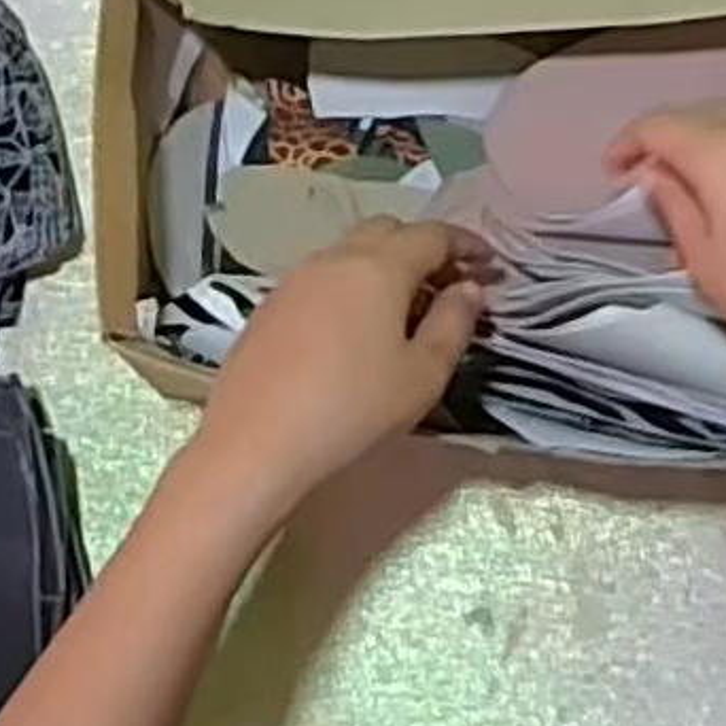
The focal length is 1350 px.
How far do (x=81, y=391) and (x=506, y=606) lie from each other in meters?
0.208

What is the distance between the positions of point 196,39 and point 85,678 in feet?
1.012

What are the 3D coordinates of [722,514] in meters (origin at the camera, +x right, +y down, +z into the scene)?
(0.153, 0.064, 0.582)

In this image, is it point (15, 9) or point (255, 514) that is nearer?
point (255, 514)

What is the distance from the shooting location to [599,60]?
0.562 meters

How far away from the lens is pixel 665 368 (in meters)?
0.502

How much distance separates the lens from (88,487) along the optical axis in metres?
0.601

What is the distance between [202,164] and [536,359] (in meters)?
0.180

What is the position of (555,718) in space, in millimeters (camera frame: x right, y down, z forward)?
(79, 145, 576)

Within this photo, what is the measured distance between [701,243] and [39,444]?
0.289 metres

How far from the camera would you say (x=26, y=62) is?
0.605 meters

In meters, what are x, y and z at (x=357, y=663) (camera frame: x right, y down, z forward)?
(-0.002, 0.124, 0.582)

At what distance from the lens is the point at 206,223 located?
0.596m

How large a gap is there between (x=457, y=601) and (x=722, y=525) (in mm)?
117

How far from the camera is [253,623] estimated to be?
1.906ft

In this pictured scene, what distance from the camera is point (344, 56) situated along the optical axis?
59.2cm

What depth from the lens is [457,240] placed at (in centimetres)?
48.9

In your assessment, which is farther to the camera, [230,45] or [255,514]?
[230,45]

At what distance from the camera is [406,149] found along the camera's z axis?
60.3 cm

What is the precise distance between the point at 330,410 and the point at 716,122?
0.507ft
